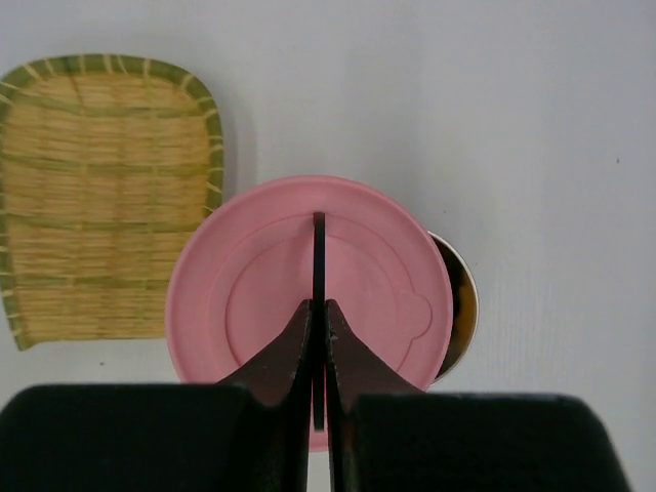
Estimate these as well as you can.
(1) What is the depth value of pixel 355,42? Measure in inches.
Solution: Around 13.5 in
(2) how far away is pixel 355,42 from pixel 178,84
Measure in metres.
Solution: Around 0.152 m
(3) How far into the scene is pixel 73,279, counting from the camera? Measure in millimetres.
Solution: Around 297 mm
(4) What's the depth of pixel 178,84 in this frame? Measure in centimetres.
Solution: Around 29.6 cm
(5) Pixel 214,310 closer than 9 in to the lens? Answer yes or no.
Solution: Yes
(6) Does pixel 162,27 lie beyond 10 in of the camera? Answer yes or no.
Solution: Yes
